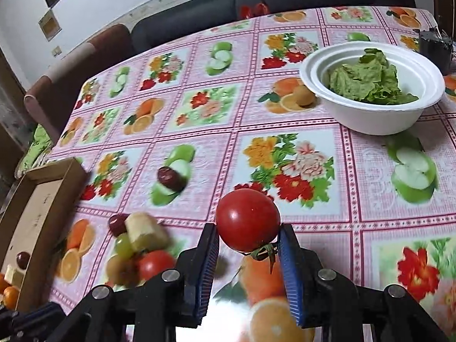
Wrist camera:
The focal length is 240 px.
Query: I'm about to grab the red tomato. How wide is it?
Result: Best guess: 32 millimeters.
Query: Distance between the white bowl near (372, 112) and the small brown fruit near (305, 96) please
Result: Close to 107 millimeters.
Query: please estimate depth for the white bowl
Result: Its depth is about 167 millimeters.
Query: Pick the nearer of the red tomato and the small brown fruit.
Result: Pretty sure it's the red tomato.
